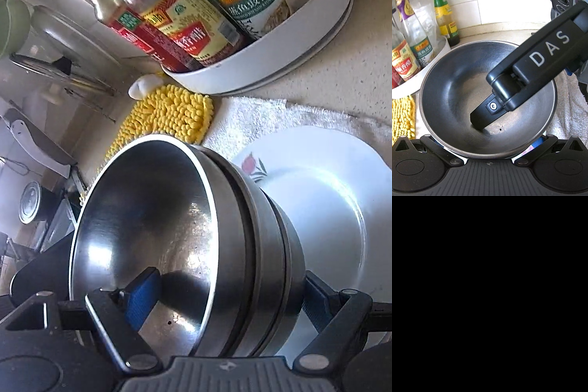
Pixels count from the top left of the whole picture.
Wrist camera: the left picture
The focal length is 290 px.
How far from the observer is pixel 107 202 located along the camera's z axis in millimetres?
160

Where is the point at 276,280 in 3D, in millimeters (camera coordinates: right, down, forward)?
(27, 29, 95)

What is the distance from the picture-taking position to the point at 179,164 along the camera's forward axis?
14.0 centimetres

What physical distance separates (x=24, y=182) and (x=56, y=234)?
0.215m

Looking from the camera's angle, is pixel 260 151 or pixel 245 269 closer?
pixel 245 269

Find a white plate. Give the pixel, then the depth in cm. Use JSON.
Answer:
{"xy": [343, 209], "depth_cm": 16.7}

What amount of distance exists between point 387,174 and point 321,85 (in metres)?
0.138

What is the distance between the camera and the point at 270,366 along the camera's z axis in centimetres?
5.3

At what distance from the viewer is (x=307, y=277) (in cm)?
11.4

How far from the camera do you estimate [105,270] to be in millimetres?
159

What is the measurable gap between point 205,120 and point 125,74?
1.075ft

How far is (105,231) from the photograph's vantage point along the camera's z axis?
0.163 meters

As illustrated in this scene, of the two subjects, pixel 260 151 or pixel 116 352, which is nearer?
pixel 116 352

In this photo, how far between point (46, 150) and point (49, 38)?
0.840 ft

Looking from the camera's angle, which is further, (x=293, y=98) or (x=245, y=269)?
(x=293, y=98)

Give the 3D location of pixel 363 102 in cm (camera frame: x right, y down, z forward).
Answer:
(13.7, -8.1, 20.9)

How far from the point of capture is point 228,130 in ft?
1.046

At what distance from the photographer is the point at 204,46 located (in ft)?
0.934
